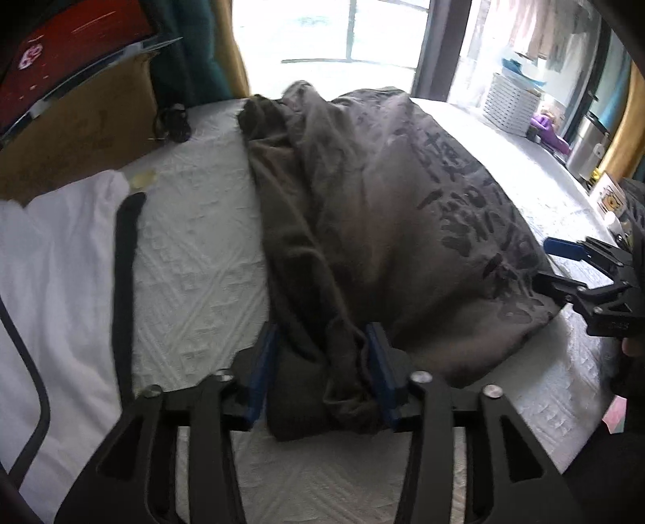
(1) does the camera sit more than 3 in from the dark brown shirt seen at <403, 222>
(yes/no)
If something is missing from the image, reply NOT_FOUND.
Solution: yes
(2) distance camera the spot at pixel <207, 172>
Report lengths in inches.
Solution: 8.2 in
